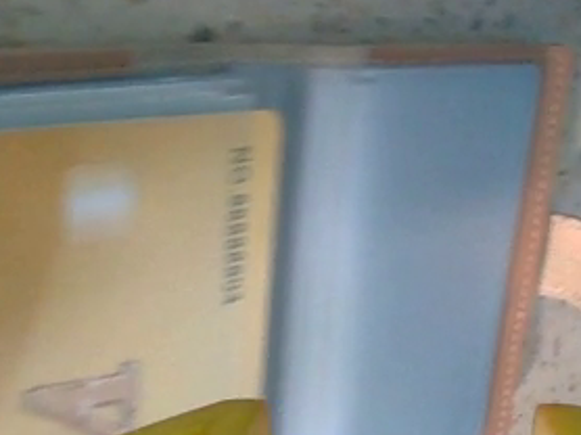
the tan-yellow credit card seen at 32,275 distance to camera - 10.7 cm.
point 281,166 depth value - 12.9 cm.
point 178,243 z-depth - 11.8 cm.
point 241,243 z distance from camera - 12.5 cm.
